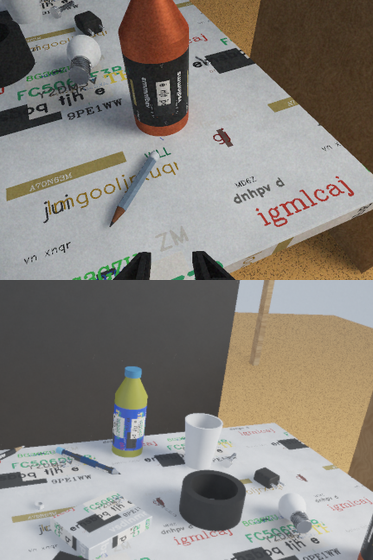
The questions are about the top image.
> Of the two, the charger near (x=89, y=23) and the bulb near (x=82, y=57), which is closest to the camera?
the bulb
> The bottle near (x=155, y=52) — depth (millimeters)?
242 mm
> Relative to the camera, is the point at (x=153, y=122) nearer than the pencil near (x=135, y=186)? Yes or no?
no
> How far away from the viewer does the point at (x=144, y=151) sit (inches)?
11.8 in
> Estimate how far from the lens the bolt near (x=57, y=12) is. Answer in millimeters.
495 mm
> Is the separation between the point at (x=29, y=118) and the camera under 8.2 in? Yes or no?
no
